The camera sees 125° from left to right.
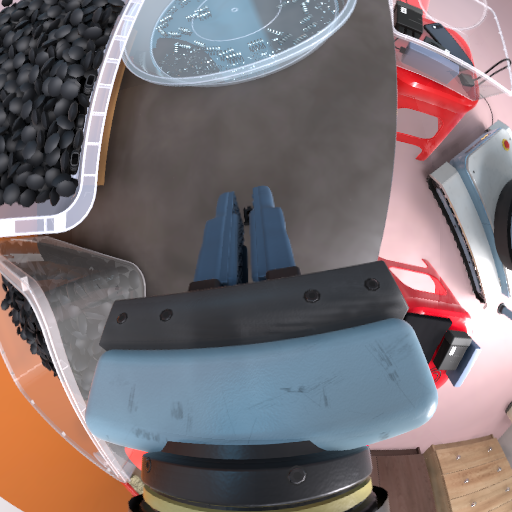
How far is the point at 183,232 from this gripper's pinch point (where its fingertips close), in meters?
0.094

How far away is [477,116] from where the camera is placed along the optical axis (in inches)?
23.52

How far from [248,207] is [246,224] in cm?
1.2

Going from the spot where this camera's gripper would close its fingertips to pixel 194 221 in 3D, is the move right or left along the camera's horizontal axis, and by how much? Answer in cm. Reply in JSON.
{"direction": "left", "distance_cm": 5.2}

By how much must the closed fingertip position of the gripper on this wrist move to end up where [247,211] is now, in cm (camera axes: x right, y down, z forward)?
(0.0, 0.1, 0.7)

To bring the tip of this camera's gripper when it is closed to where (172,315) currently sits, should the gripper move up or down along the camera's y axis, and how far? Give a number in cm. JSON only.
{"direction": "down", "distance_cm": 4.9}

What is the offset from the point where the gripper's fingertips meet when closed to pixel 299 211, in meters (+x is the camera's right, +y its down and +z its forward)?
(0.041, -0.005, 0.039)

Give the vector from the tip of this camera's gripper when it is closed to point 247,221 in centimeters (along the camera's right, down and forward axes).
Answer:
(0.0, 0.8, 0.5)

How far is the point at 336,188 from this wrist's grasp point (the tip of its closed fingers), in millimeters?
79

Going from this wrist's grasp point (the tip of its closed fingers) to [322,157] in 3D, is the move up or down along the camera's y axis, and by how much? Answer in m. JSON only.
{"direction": "up", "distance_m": 0.049}

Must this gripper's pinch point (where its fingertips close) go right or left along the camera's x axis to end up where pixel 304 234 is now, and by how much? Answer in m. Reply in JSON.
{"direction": "right", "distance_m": 0.046}

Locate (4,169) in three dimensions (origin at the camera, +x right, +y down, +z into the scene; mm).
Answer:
(-225, -77, 112)

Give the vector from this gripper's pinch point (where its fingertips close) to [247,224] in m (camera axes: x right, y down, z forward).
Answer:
(0.000, 0.010, 0.007)

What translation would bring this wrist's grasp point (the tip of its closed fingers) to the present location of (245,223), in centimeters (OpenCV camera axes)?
(-0.2, 1.0, 0.5)

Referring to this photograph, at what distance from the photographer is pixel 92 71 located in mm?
128

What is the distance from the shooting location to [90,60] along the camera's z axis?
10.9 centimetres

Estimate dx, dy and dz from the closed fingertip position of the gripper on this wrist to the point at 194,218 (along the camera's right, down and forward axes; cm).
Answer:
(-5.2, -0.4, 6.2)

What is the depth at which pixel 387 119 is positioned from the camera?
0.153 meters
